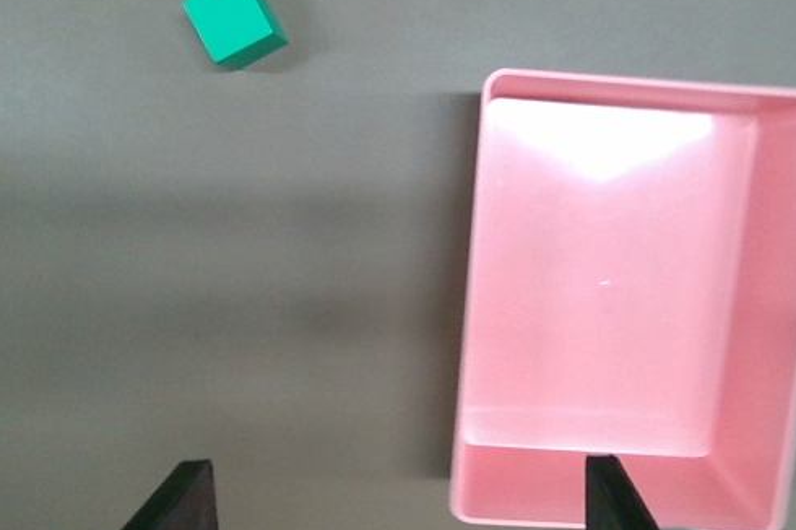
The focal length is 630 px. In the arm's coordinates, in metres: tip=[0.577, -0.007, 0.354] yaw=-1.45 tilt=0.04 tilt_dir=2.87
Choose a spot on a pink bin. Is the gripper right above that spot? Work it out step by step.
Pink bin: at (650, 86)
Where the gripper would land: (431, 245)
Error right in the image ≈ 0.147 m
Error up in the image ≈ 0.118 m
Image right, in the arm's axes = (cos(yaw), sin(yaw)) = (cos(-1.45), sin(-1.45)) = (0.121, -0.993)
Image up, in the arm's axes = (-sin(yaw), cos(yaw)) = (0.993, 0.121)
Move = error right × image right + error up × image up = 0.147 × (0.121, -0.993) + 0.118 × (0.993, 0.121) = (0.135, -0.132) m
Target = tip + move = (0.577, -0.007) + (0.135, -0.132) = (0.712, -0.139) m
Distance to move = √(0.135² + (-0.132)²) = 0.189 m
Lined up (within 0.02 m)? 0.189 ≥ 0.02, so no
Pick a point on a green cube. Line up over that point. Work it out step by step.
Green cube: at (234, 21)
Where the gripper would land: (431, 245)
Error right in the image ≈ -0.136 m
Error up in the image ≈ 0.172 m
Image right, in the arm's axes = (cos(yaw), sin(yaw)) = (cos(-1.45), sin(-1.45)) = (0.121, -0.993)
Image up, in the arm's axes = (-sin(yaw), cos(yaw)) = (0.993, 0.121)
Move = error right × image right + error up × image up = -0.136 × (0.121, -0.993) + 0.172 × (0.993, 0.121) = (0.154, 0.156) m
Target = tip + move = (0.577, -0.007) + (0.154, 0.156) = (0.731, 0.149) m
Distance to move = √(0.154² + 0.156²) = 0.219 m
Lined up already (within 0.02 m)? 0.219 ≥ 0.02, so no
